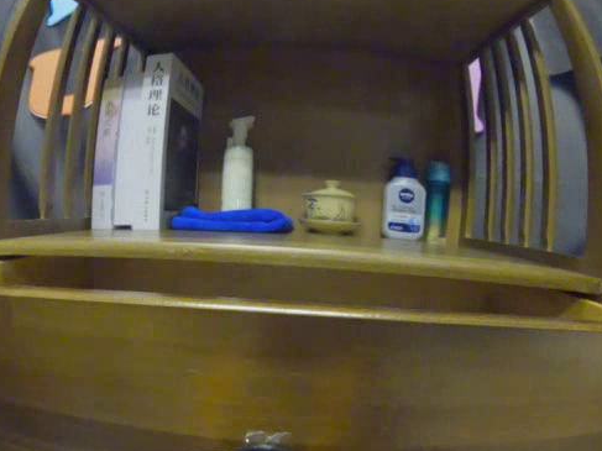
How far back from the lens is the surface at <456, 79>?
Answer: roughly 23.9 inches
how far away is the surface at <508, 229> from the surface at <20, 405>
Answer: roughly 20.2 inches
I'd like the distance from the camera to the surface at <508, 229>.
Answer: roughly 17.9 inches
